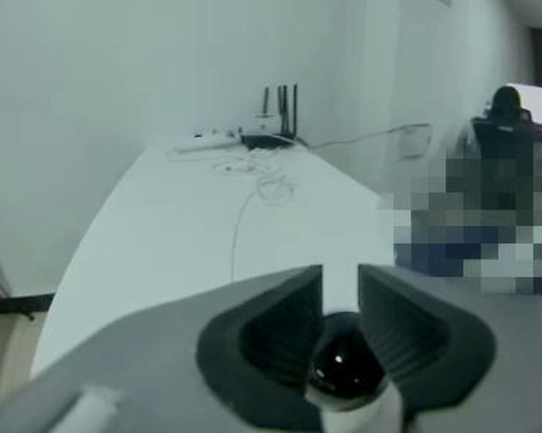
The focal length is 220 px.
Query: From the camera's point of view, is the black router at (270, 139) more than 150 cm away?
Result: Nope.
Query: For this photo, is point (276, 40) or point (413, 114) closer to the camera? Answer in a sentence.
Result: Point (276, 40) is closer.
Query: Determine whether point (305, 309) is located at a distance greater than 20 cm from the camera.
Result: Nope.
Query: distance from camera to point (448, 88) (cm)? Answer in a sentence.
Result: It's 87 cm away.
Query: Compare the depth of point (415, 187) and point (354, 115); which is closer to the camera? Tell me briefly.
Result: Point (354, 115), I think.
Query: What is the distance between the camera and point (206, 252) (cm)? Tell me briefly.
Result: Around 34 cm.
